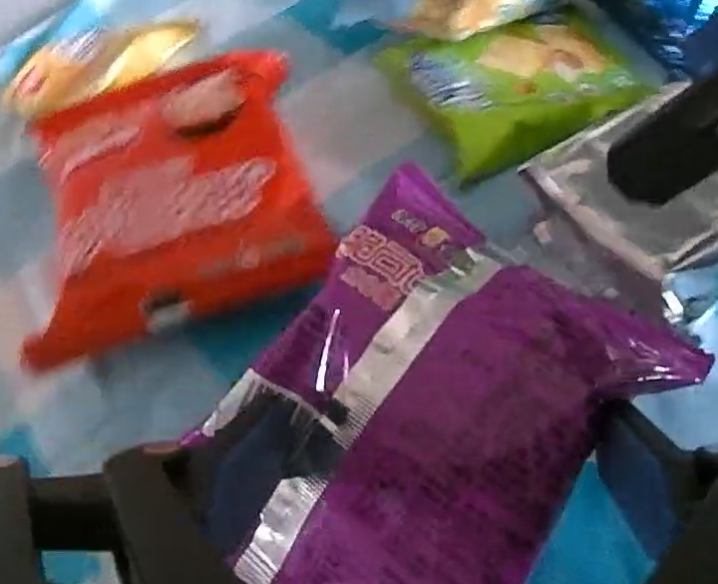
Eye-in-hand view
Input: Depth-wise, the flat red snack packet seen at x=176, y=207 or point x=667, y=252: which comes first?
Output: Point x=667, y=252 is closest.
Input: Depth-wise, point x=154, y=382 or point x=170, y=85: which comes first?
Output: Point x=154, y=382 is closest.
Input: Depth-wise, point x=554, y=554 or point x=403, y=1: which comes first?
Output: Point x=554, y=554 is closest.
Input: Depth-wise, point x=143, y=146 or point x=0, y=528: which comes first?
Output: Point x=0, y=528 is closest.
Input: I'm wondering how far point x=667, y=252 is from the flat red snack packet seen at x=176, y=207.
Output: 13.1 centimeters or so.
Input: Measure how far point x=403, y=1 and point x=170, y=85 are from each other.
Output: Around 8.5 centimeters.
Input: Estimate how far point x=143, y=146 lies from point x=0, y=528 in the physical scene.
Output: Roughly 16.1 centimeters.
